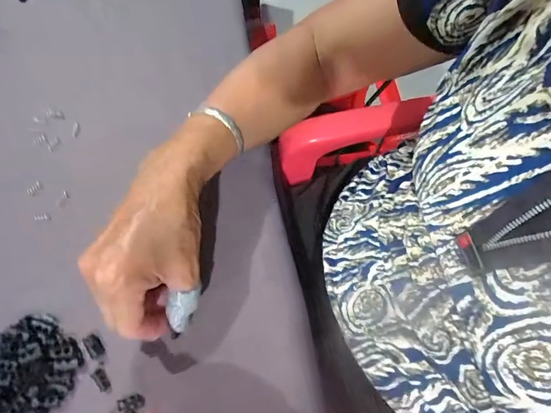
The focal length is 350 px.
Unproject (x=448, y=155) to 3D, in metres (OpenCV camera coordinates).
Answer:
(0.118, -0.035, 0.238)

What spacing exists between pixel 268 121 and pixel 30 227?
28.6 cm

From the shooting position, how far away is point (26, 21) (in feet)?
1.36

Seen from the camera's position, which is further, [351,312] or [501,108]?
[351,312]

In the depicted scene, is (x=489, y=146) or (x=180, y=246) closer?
(x=489, y=146)

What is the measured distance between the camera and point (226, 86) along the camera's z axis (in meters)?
0.31

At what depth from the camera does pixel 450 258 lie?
0.23m

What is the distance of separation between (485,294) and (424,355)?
0.08 meters

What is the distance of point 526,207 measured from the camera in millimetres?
187

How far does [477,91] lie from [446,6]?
6.3 cm

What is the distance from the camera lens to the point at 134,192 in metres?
0.24

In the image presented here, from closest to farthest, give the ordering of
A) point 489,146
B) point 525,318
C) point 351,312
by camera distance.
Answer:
point 525,318, point 489,146, point 351,312

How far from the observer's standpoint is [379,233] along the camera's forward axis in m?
0.30

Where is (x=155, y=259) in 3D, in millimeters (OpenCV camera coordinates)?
(-80, 36, 233)

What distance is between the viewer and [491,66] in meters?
0.22

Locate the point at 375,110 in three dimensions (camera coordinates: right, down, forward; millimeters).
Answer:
(113, -108, 393)

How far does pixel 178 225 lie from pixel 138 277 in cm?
4.2

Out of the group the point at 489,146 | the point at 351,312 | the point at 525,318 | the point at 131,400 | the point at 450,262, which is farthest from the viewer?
the point at 351,312

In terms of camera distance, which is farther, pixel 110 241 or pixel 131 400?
pixel 131 400

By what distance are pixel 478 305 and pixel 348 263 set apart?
11.5cm

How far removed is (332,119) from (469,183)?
19.8 cm

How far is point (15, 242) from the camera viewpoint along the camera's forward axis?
37.3 cm

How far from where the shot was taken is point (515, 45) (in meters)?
0.20
